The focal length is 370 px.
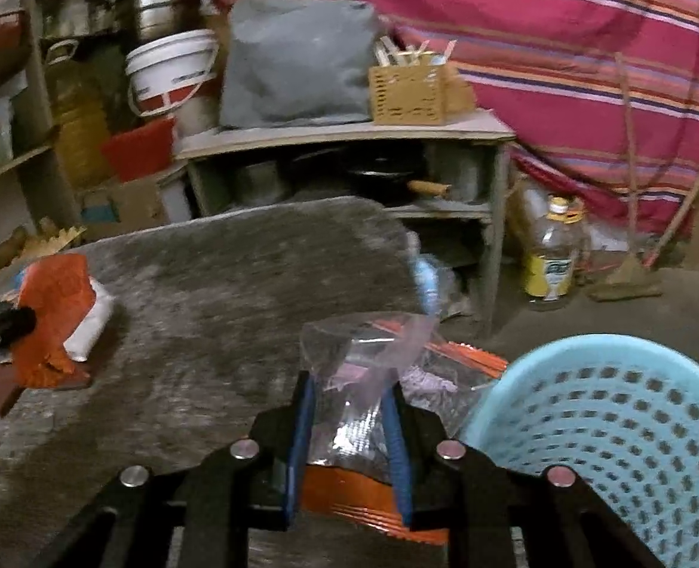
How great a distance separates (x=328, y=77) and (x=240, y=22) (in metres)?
0.306

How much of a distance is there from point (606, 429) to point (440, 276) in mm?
756

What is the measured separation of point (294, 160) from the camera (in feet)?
3.072

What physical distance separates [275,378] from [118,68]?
1.252 meters

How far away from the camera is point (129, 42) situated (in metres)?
0.810

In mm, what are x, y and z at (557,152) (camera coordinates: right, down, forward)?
(676, -427, 1006)

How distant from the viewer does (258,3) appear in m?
0.722

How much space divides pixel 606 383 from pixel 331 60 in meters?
0.794

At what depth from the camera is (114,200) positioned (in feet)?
2.578

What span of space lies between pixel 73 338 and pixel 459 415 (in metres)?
0.325

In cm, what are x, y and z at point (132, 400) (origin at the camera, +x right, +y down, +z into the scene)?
(-17.2, 9.2, 24.4)

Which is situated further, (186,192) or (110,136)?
(110,136)

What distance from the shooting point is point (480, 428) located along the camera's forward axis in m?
0.187

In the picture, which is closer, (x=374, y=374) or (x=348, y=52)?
(x=374, y=374)

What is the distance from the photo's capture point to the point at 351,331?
148mm

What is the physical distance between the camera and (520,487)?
6.6cm

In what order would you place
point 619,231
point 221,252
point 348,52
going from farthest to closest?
point 619,231
point 348,52
point 221,252

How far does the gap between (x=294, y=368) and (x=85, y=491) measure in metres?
0.185

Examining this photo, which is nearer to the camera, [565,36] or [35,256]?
[35,256]

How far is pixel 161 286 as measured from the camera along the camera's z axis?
0.383m

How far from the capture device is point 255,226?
0.475 meters

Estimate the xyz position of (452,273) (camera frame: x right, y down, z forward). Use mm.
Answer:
(297, -31, 1035)

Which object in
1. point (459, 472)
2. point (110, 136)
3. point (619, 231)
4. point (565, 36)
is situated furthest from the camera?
point (619, 231)
